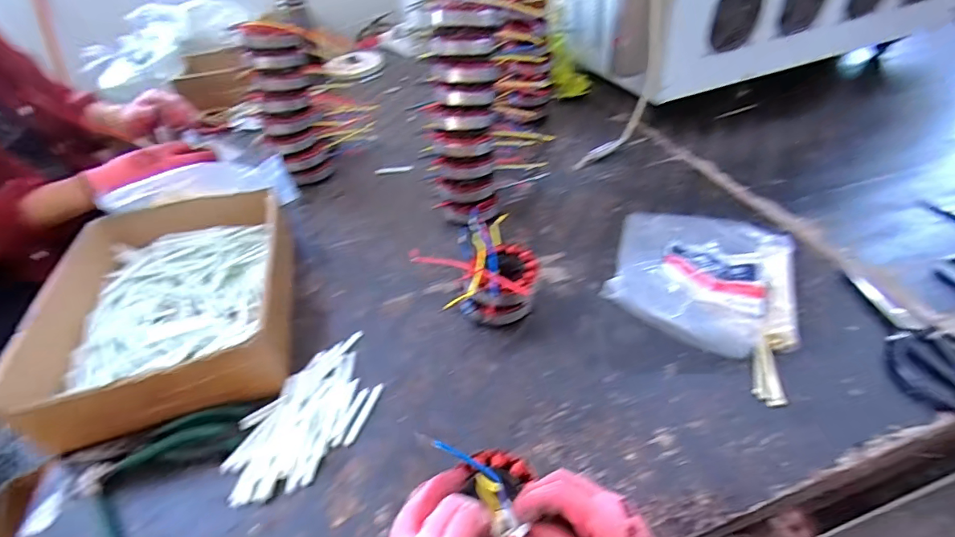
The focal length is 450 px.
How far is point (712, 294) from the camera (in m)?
0.533
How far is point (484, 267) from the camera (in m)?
0.544
